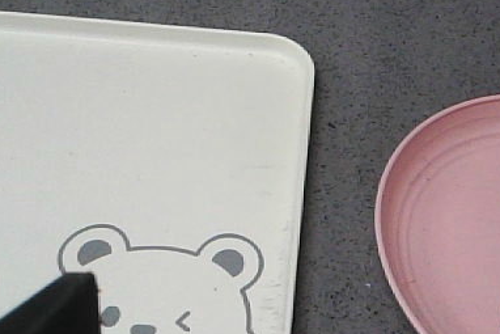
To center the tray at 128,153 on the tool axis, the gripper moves 10.1 cm left and 6.2 cm down.
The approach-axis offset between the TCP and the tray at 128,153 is 25.3 cm.
